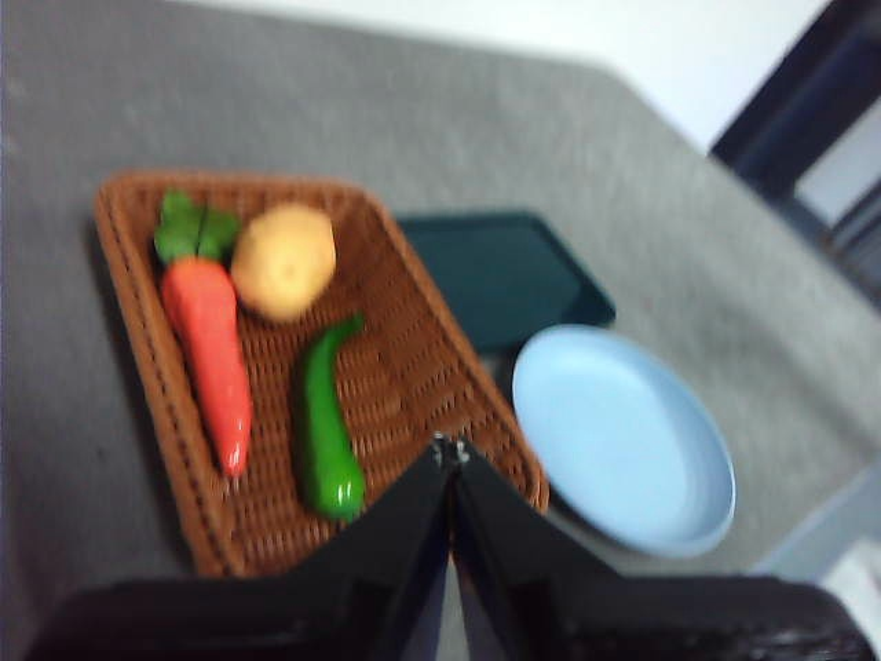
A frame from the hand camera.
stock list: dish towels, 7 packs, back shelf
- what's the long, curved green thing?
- it looks like a green chili pepper.
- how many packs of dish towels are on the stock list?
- the list says 7 packs.
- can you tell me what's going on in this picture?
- a dark gripper is over a grey surface, near a brown woven basket holding a red carrot-shaped thing with a leafy green top, a yellowish potato-like thing and a green pepper. next to the basket there's a light blue plate and a dark green tray.
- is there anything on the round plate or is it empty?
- it's empty
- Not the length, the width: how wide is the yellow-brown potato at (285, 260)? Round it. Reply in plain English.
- The real-world width of the yellow-brown potato at (285, 260) is close to 7 centimeters.
